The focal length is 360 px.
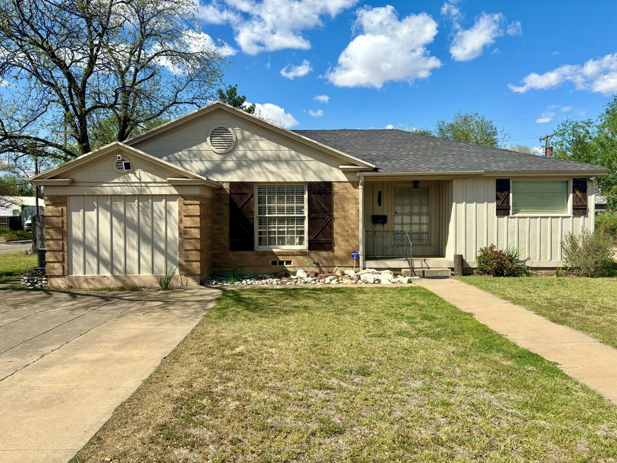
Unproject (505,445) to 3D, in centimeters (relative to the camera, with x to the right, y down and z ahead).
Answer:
(148, 161, 270)

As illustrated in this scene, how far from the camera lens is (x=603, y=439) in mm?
2750

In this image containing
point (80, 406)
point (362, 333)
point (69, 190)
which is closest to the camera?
point (80, 406)

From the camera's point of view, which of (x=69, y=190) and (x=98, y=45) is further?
(x=98, y=45)

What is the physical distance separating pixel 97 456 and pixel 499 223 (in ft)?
37.2

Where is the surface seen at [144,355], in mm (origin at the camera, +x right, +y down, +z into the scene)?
(-2140, 1627, 4695)

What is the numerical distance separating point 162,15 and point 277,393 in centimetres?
1625

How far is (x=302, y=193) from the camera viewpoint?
11.1 metres

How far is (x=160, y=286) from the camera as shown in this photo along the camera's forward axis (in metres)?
9.22

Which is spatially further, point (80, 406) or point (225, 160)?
point (225, 160)

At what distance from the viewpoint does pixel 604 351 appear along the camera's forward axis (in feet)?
15.0

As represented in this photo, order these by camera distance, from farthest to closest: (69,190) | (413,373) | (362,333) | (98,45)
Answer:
(98,45) → (69,190) → (362,333) → (413,373)

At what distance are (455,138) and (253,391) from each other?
39.5 meters

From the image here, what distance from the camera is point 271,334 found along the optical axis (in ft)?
17.9

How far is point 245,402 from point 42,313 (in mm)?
5760

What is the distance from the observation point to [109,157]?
9031 mm

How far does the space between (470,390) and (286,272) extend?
7.57 m

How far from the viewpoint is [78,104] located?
42.8ft

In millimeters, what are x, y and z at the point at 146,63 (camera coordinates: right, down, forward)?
(-6609, -6819, 14617)

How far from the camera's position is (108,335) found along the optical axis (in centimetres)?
559

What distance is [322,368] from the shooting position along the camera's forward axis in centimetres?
416

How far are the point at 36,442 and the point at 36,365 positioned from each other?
2.03 metres

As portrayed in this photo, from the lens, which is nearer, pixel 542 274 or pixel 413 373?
pixel 413 373
